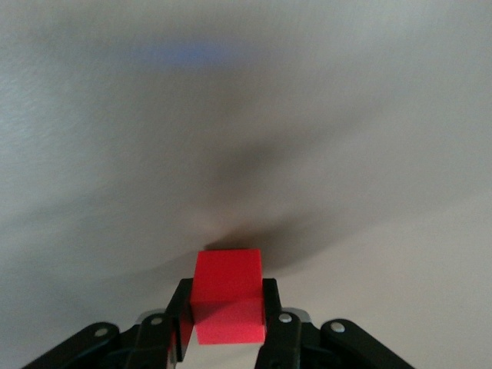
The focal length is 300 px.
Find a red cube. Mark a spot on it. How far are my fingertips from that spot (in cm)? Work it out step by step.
Where the fingertips would meet: at (228, 294), depth: about 16.4 cm
Red cube: at (228, 296), depth: about 14.7 cm
Forward = object depth - fingertip depth = 14.7 - 16.4 = -1.7 cm
Right of the fingertips: about 0.1 cm
Down from the fingertips: about -0.5 cm
Total distance = sqrt(forward^2 + right^2 + down^2) = sqrt((-1.7)^2 + 0.1^2 + (-0.5)^2) = 1.8 cm
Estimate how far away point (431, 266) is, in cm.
19.7
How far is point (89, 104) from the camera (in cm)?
13.0
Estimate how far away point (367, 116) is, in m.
0.140
